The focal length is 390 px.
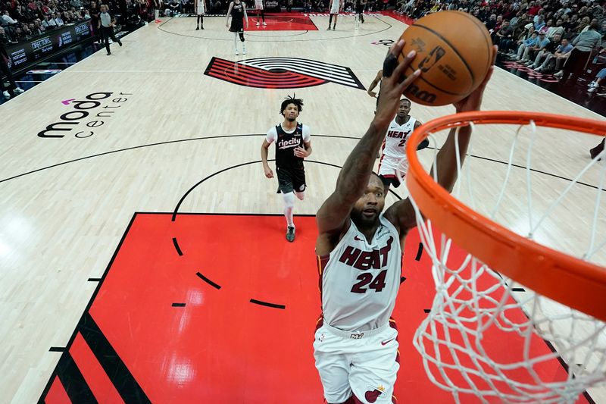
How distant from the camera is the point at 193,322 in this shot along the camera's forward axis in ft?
11.7

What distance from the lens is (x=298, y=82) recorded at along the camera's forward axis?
412 inches

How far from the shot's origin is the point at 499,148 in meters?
7.19

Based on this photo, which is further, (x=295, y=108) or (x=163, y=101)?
(x=163, y=101)

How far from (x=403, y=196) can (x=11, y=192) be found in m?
5.53

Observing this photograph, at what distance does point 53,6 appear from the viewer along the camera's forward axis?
1567 cm

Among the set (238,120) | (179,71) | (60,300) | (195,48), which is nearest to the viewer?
(60,300)

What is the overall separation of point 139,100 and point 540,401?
9438 mm

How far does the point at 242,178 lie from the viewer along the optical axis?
19.7 feet

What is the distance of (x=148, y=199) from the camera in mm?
5387

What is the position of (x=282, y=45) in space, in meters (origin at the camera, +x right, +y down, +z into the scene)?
(-0.74, -5.79, 14.41)

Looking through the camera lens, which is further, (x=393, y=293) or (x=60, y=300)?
(x=60, y=300)

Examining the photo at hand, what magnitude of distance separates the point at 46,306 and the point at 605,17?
1661cm

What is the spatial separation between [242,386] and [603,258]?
4332 mm

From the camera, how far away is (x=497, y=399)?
2.95 m

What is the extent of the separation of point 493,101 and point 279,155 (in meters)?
7.56

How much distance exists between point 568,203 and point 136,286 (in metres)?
5.85

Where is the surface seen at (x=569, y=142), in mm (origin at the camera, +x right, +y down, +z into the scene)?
(5166, -1161, 7539)

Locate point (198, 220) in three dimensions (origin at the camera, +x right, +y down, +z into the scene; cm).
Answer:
(-134, 24, 495)

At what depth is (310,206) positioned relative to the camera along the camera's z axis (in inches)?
210

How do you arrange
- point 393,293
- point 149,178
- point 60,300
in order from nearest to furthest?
point 393,293, point 60,300, point 149,178

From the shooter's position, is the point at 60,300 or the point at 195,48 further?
the point at 195,48

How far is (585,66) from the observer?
1171cm
